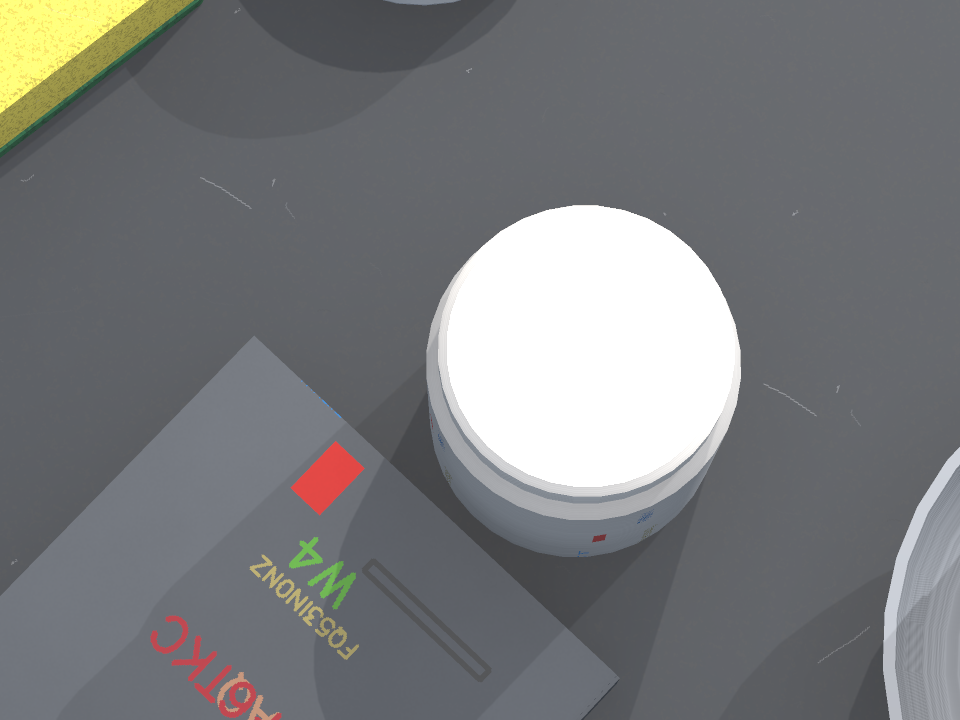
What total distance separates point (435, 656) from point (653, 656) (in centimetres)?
5.9

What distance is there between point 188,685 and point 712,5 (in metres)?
0.229

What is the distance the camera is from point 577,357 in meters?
0.714

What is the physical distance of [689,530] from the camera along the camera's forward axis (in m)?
0.802

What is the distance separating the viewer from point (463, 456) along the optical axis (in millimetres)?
728

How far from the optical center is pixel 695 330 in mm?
715

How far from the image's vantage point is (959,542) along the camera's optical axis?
78.0 centimetres

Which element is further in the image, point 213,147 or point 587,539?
point 213,147

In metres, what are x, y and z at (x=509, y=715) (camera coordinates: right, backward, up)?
(0.007, -0.776, -0.089)

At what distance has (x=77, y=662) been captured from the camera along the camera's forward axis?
2.552 feet

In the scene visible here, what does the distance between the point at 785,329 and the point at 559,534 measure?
9.8 centimetres

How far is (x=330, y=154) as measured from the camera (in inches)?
32.32

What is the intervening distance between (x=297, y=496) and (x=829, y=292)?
151mm

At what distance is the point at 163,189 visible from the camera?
0.819 meters

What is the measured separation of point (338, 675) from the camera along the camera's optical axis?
0.778 m

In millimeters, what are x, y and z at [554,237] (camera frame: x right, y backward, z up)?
(17, -719, 29)

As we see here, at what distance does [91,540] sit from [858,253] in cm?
21.5

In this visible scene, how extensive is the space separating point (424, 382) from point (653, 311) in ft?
0.360

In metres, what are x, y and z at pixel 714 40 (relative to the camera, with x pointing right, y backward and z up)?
(0.063, -0.827, 0.086)

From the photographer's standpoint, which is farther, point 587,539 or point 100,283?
point 100,283
